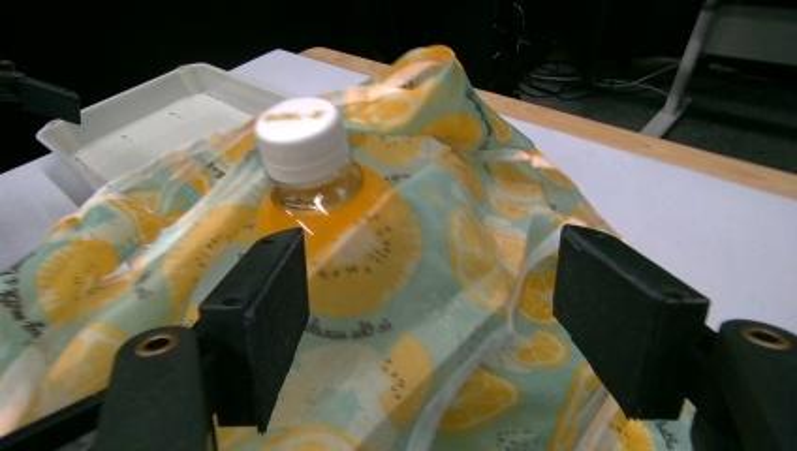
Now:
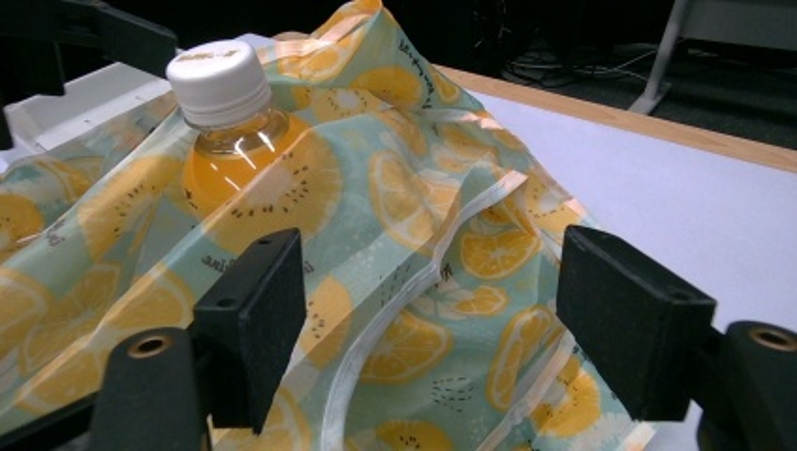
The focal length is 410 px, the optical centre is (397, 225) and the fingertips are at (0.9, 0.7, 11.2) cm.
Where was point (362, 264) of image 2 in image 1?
[440, 323]
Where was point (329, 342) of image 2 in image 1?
[409, 403]
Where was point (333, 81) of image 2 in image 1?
[403, 130]
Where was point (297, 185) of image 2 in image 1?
[380, 245]
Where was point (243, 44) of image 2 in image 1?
[321, 100]
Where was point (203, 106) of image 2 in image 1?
[290, 166]
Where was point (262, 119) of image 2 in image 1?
[340, 175]
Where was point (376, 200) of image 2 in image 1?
[455, 259]
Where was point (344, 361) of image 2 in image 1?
[422, 421]
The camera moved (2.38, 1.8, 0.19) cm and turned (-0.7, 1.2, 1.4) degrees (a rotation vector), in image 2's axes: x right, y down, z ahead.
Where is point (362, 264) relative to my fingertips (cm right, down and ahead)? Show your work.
Match in image 1: (440, 323)
Lens distortion: small
With the camera's turn undone = (440, 323) rotated by (0.7, -1.2, -1.4) degrees = (434, 317)
Disparity in x = 434 − 362 = 72 px
Pixels from centre = 434 − 397 = 37 px
Depth = (focal length × move right − pixels from centre × move ahead) ÷ disparity = (410 × 2.38 − 37 × 0.19) ÷ 72 = (975.8 − 7.03) ÷ 72 = 968.77 ÷ 72 = 13.5 cm
Right of the camera = (x − centre x) × depth ÷ focal length = (362 − 397) × 13.5 ÷ 410 = -1.2 cm
Down from the camera = (y − centre y) × depth ÷ focal length = (264 − 225) × 13.5 ÷ 410 = 1.3 cm
Offset = (right, down, depth) − fingertips = (-1.2, 1.3, 13.5) − (0.9, 0.7, 11.2) = (-2.1, 0.6, 2.3) cm
Is that point where the fingertips would close? no
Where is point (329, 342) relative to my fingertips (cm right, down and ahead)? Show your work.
Match in image 1: (409, 403)
Lens distortion: small
With the camera's turn undone = (409, 403) rotated by (0.7, -1.2, -1.4) degrees = (405, 397)
Disparity in x = 405 − 329 = 76 px
Pixels from centre = 405 − 397 = 8 px
Depth = (focal length × move right − pixels from centre × move ahead) ÷ disparity = (410 × 2.38 − 8 × 0.19) ÷ 76 = (975.8 − 1.52) ÷ 76 = 974.28 ÷ 76 = 12.8 cm
Right of the camera = (x − centre x) × depth ÷ focal length = (329 − 397) × 12.8 ÷ 410 = -2.1 cm
Down from the camera = (y − centre y) × depth ÷ focal length = (342 − 225) × 12.8 ÷ 410 = 3.7 cm
Offset = (right, down, depth) − fingertips = (-2.1, 3.7, 12.8) − (0.9, 0.7, 11.2) = (-3.0, 3.0, 1.6) cm
Is that point where the fingertips would close? no
